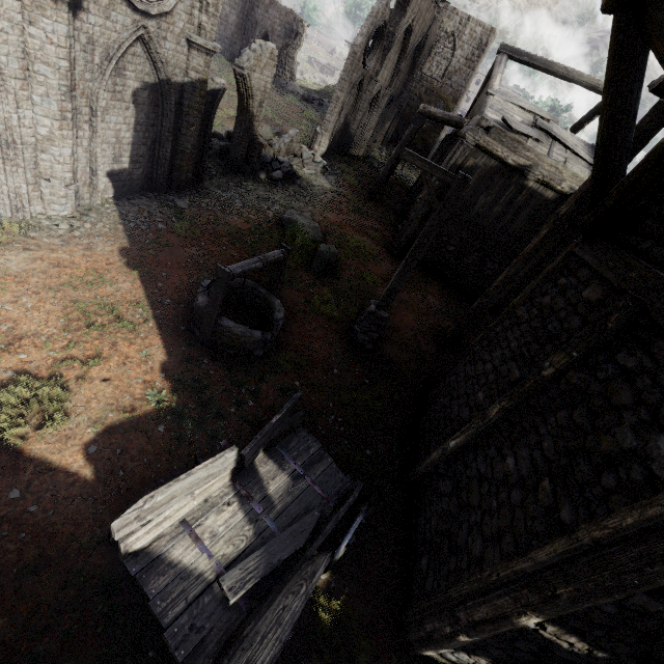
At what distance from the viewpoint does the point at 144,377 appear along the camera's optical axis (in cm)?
612

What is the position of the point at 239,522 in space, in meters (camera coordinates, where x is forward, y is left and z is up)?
(4.36, 1.22, -2.50)

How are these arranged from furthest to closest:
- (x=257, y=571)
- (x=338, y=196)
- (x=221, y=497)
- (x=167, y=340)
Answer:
1. (x=338, y=196)
2. (x=167, y=340)
3. (x=221, y=497)
4. (x=257, y=571)

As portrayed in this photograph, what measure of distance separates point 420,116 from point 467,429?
15.9m

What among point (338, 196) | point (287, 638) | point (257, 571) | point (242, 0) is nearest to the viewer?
point (287, 638)

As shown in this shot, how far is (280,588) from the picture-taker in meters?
3.75

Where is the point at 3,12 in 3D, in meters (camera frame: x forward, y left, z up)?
(5.67, 5.61, 5.45)

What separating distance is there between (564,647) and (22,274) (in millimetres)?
10226

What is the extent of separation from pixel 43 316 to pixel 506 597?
27.2ft

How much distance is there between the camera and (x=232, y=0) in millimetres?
32375

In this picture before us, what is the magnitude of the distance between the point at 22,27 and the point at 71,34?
0.78 m

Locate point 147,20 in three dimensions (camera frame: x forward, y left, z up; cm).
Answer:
(769, 427, 722)

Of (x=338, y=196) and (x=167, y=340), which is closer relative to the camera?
(x=167, y=340)

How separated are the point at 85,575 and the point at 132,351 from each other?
3599 millimetres

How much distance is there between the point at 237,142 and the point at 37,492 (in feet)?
42.3

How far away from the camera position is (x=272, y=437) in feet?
16.9

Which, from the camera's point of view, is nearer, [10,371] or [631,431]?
[631,431]

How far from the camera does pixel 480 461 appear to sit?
5332 mm

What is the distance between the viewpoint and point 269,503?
4699 mm

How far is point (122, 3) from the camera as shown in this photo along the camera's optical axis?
7.09 m

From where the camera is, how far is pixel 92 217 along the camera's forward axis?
28.0ft

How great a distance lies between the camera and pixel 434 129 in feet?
99.8
